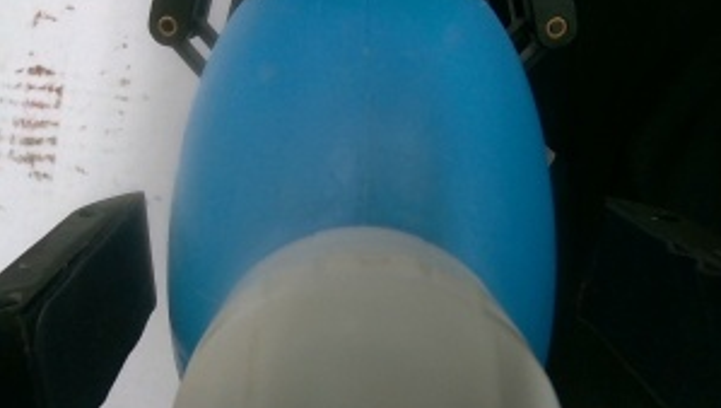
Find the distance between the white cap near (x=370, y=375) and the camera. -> Estimated at 45 millimeters.
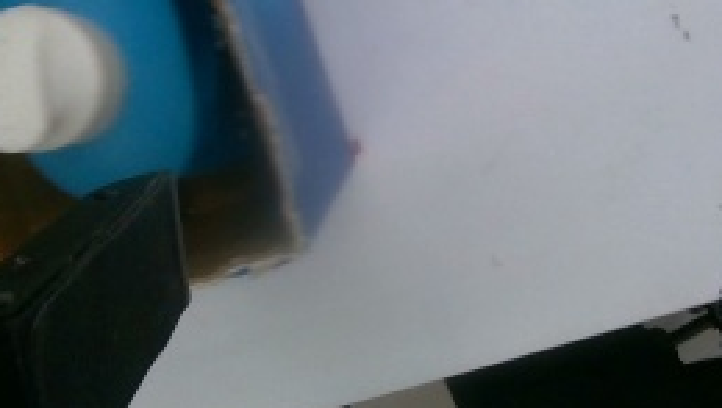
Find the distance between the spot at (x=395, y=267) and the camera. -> Estimated at 351 millimeters.
